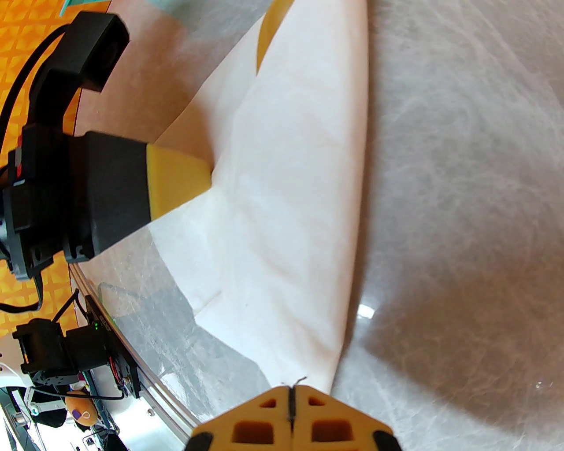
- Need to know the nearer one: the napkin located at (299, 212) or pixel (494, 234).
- Pixel (494, 234) sits closer.
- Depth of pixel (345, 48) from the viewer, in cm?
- 8.7 centimeters or so.
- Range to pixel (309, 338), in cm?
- The depth is 11.9 centimeters.
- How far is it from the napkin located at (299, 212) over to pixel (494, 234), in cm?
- It comes to 7.1 centimeters.
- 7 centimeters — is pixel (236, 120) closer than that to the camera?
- nope
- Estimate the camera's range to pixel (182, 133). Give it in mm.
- About 167 millimeters from the camera.
